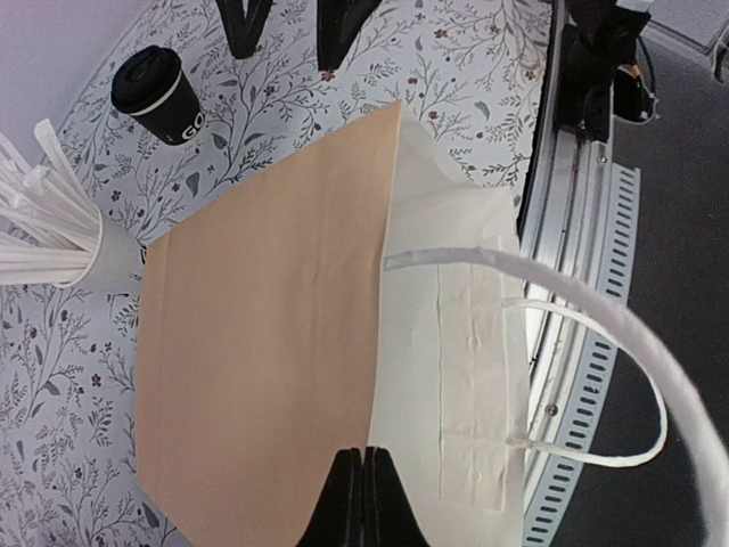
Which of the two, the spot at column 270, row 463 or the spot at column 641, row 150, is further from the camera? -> spot at column 641, row 150
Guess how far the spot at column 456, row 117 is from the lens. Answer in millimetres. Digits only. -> 404
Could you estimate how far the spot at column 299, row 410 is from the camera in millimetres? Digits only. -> 129
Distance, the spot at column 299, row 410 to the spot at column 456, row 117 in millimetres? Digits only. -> 373
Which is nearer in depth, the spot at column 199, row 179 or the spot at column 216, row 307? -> spot at column 216, row 307
